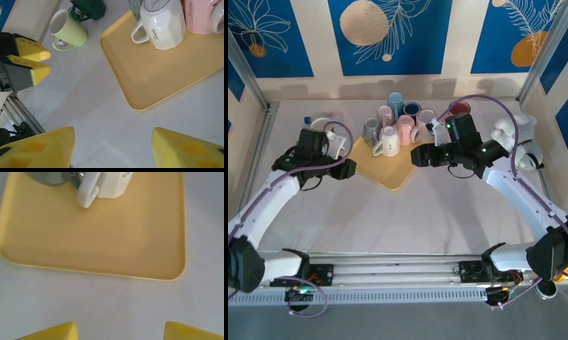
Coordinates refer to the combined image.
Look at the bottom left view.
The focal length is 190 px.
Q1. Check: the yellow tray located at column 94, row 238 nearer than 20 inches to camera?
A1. yes

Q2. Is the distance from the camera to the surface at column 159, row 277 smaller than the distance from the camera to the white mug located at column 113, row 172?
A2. no

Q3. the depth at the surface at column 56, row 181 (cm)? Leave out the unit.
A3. 27.1

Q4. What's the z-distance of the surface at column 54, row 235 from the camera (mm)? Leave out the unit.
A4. 264

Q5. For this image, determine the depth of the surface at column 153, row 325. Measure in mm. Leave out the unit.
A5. 262

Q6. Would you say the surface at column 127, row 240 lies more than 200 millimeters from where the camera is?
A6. yes

